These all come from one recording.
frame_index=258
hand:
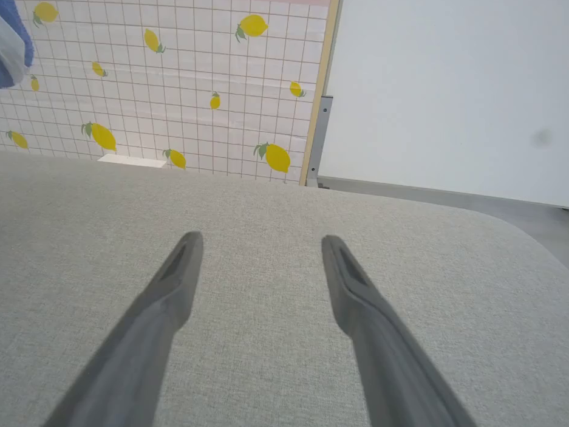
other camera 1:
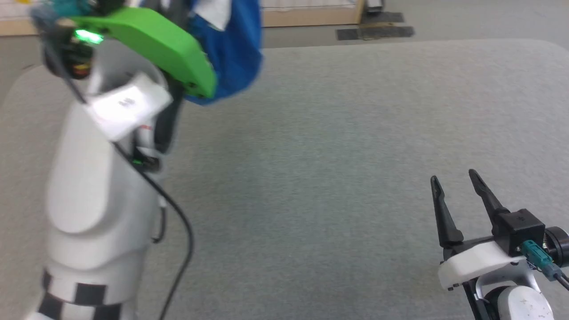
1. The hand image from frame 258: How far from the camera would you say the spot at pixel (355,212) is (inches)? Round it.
About 17 in.
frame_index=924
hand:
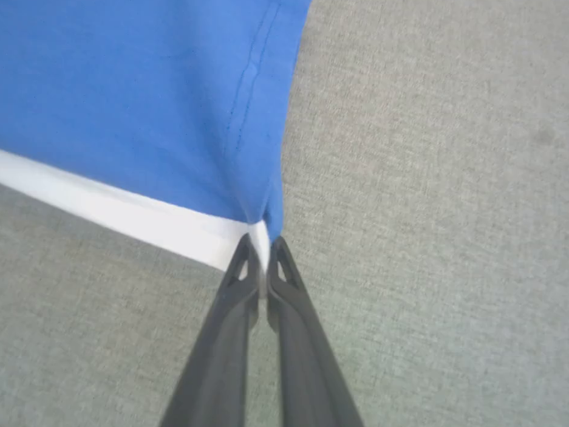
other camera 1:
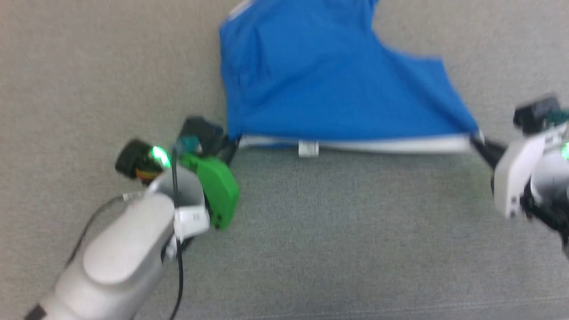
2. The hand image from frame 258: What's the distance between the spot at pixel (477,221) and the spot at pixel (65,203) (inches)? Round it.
About 22 in.
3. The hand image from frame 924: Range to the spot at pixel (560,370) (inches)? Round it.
About 6 in.
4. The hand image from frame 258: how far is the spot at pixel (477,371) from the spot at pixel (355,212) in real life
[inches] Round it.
About 9 in.
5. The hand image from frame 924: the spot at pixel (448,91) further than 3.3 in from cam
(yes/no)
Yes.
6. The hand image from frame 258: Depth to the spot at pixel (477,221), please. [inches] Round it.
About 19 in.
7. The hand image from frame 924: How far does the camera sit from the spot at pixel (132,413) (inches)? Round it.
About 5 in.
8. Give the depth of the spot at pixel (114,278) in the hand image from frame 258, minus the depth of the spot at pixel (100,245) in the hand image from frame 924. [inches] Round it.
5 in.
